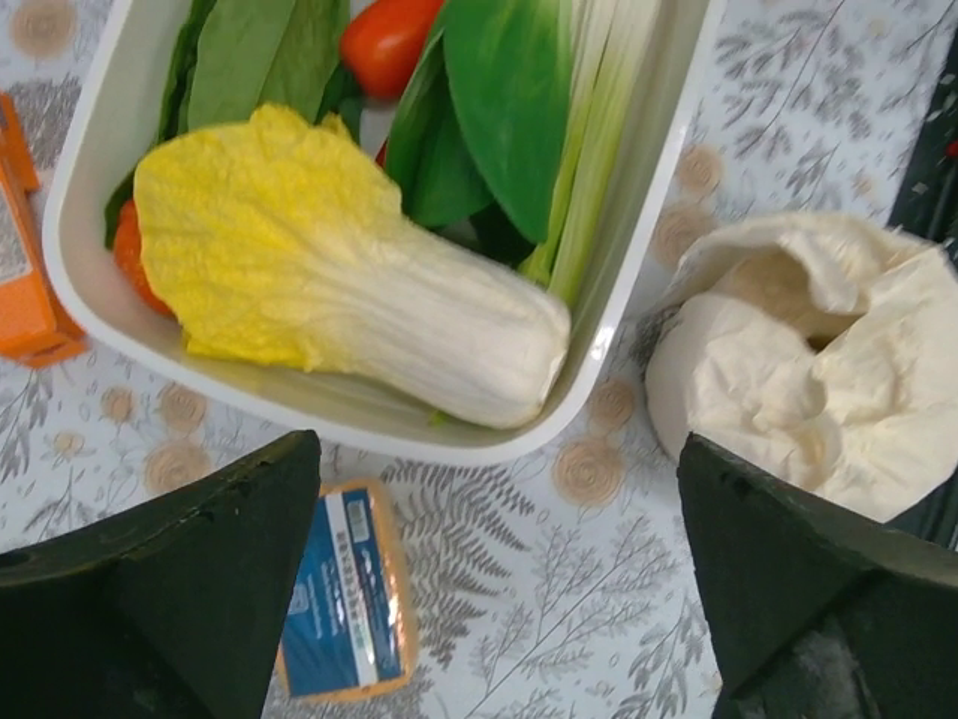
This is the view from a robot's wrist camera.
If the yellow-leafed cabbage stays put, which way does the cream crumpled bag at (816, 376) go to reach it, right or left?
left
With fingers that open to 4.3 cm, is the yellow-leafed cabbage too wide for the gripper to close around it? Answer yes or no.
Yes.
